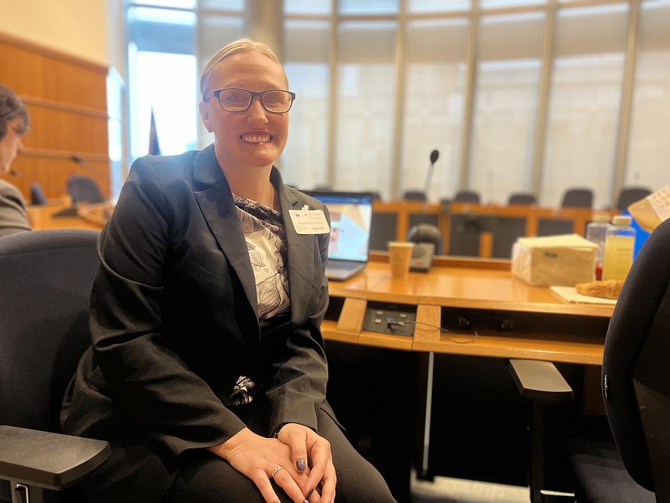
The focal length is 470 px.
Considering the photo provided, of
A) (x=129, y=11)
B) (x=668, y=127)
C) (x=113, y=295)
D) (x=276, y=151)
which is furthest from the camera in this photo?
(x=129, y=11)

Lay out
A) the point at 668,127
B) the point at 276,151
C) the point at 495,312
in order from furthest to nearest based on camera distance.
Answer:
the point at 668,127
the point at 495,312
the point at 276,151

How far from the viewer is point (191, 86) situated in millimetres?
8109

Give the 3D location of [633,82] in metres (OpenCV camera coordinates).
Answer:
(4.32, -2.45, 6.85)

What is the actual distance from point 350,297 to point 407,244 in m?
0.42

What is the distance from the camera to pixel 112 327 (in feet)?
3.02

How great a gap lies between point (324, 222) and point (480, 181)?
7.04 metres

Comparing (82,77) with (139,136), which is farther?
(139,136)

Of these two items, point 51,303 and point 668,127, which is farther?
point 668,127

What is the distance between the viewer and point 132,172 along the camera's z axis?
3.29 ft

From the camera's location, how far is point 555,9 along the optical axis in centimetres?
711

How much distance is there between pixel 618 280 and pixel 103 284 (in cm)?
146

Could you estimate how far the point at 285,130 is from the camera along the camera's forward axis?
1.16 m

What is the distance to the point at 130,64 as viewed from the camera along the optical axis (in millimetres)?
8289

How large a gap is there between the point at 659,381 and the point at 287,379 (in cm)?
75

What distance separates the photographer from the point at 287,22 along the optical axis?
8156 millimetres

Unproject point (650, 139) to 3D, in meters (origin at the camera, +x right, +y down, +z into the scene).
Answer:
(4.60, -1.63, 6.90)

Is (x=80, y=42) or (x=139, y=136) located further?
(x=139, y=136)

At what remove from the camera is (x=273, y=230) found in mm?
1172

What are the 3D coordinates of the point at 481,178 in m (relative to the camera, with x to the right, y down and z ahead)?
(2.41, -1.20, 7.76)

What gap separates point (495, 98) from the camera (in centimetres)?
755

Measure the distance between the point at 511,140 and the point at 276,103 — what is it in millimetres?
7194

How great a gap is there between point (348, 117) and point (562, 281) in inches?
275
